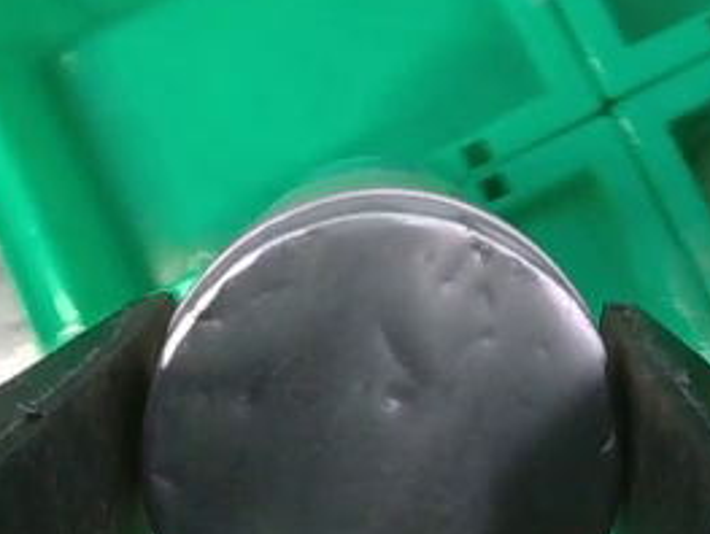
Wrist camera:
Between pixel <328, 492> and pixel <695, 25>, which is at greater depth?
1: pixel <328, 492> 2: pixel <695, 25>
2
Depth reading at pixel <149, 182>?
1: 19.0 cm 2: 36.0 cm 3: 129.4 cm 4: 68.2 cm
2
How much distance lies between pixel <695, 25> and pixel <328, 492>, point to point?
1: 8.6 cm 2: 18.5 cm
2
How far from the camera would you say pixel <673, 292> is?
1: 26.2 cm 2: 14.5 cm
1
How far is pixel <144, 98> from where the picture was taken?
1: 18.2 cm 2: 71.2 cm 3: 36.0 cm 4: 9.2 cm
3
How much distance separates the camera from pixel <708, 257>?
1: 26.1 cm 2: 40.2 cm
1
